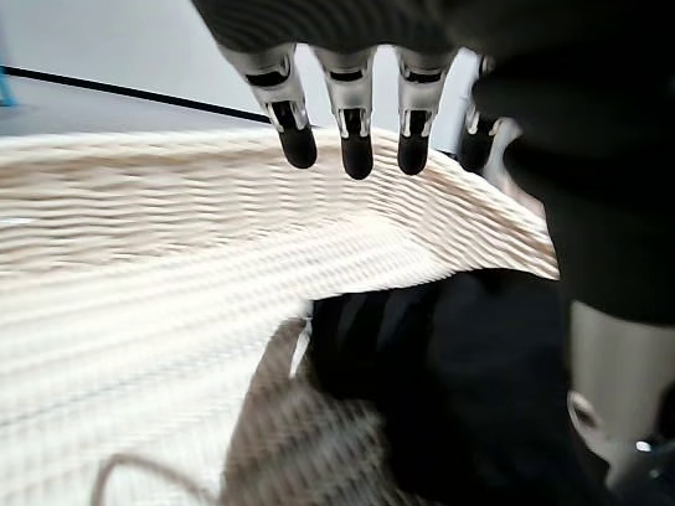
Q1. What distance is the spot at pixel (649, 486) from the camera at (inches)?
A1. 6.3 inches

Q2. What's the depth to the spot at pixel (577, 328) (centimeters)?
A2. 6.4 centimeters

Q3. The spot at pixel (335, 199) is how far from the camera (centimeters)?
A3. 34.5 centimeters

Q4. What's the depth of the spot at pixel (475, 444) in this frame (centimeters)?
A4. 17.8 centimeters

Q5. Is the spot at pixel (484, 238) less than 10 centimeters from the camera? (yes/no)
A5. no

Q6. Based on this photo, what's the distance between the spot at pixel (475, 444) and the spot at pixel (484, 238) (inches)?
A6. 6.8 inches

